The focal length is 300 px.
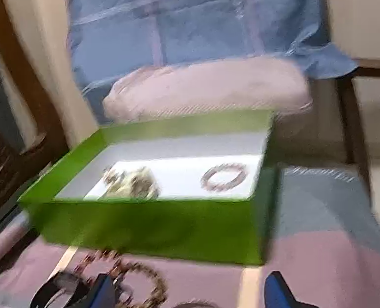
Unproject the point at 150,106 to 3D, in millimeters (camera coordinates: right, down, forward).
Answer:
(-65, -80, 501)

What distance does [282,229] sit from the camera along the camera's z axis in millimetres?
277

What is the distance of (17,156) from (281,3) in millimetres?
918

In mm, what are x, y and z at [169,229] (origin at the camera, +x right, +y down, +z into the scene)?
(-17, 64, 255)

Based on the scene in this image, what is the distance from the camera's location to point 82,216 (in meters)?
0.286

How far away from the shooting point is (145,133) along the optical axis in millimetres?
459

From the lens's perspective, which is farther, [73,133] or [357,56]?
[73,133]

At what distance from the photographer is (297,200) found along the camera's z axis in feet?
1.017

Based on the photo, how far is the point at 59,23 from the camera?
47.97 inches

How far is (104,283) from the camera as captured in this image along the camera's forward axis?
100 mm

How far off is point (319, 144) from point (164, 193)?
965mm

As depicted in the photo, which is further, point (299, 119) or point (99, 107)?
point (99, 107)

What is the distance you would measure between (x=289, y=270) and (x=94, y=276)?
0.191 metres

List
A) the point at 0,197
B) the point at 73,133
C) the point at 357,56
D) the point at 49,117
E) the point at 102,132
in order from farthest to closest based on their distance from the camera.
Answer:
the point at 73,133 > the point at 357,56 > the point at 102,132 > the point at 49,117 > the point at 0,197

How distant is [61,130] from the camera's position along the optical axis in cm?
45.5

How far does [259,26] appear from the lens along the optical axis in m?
0.964

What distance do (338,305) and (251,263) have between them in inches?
3.36

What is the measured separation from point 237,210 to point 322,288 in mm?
95

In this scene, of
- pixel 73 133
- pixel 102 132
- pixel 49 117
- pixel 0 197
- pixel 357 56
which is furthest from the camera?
pixel 73 133

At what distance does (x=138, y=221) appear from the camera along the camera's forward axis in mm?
262

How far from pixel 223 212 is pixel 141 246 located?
10.1 centimetres

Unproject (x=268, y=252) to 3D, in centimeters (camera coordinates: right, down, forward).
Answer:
(7.2, 8.8, 25.8)

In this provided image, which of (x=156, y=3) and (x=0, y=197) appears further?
(x=156, y=3)
